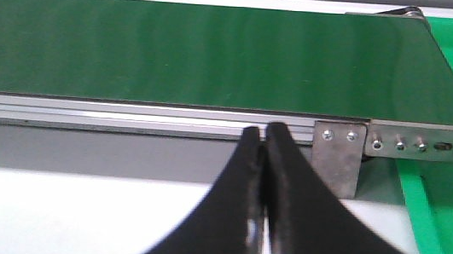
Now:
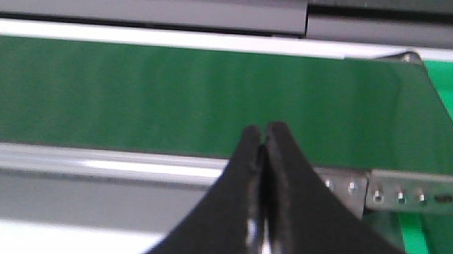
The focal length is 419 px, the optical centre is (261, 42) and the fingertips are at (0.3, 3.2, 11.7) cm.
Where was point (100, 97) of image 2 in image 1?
[98, 51]
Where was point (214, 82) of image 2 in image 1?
[213, 37]
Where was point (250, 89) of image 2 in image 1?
[249, 44]
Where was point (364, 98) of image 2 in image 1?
[365, 51]
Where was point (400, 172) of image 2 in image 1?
[399, 121]
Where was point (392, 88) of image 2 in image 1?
[392, 42]
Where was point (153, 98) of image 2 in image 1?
[152, 52]
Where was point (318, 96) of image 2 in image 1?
[318, 50]
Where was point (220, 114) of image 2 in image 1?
[220, 67]
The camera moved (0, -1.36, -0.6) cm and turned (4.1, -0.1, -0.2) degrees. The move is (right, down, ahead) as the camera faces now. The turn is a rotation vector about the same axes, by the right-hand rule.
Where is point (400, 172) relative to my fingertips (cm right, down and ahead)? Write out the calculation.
Match in image 1: (399, 121)
Lens distortion: small
With the camera's turn undone = (399, 121) rotated by (-4.1, 0.1, 0.2) degrees = (402, 153)
Parallax in y = 153 - 172 = -19 px
Pixels from centre = 153 - 42 = 111 px
Depth = (focal length × move down - pixels from centre × move ahead) / parallax = (419 × (-1.36) - 111 × (-0.6)) / (-19) = (-569.84 - (-66.6)) / (-19) = -503.24 / (-19) = 26.5 cm
Right of the camera = (x - centre x) × depth / focal length = (400 - 261) × 26.5 / 419 = 8.8 cm
Down from the camera = (y - centre y) × depth / focal length = (172 - 42) × 26.5 / 419 = 8.2 cm
Offset = (right, down, depth) - fingertips = (8.8, 8.2, 26.5) - (0.3, 3.2, 11.7) = (8.5, 5.0, 14.8) cm
Would closing now pinch that exact spot? no
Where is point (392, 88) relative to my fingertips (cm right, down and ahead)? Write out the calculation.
Match in image 1: (392, 42)
Lens distortion: small
With the camera's turn undone = (392, 42) rotated by (-4.1, 0.1, 0.2) degrees = (393, 73)
Parallax in y = 73 - 88 = -15 px
Pixels from centre = 73 - 42 = 31 px
Depth = (focal length × move down - pixels from centre × move ahead) / parallax = (419 × (-1.36) - 31 × (-0.6)) / (-15) = (-569.84 - (-18.6)) / (-15) = -551.24 / (-15) = 36.7 cm
Right of the camera = (x - centre x) × depth / focal length = (392 - 261) × 36.7 / 419 = 11.5 cm
Down from the camera = (y - centre y) × depth / focal length = (88 - 42) × 36.7 / 419 = 4.0 cm
Offset = (right, down, depth) - fingertips = (11.5, 4.0, 36.7) - (0.3, 3.2, 11.7) = (11.2, 0.8, 25.0) cm
Would closing now pinch that exact spot? no
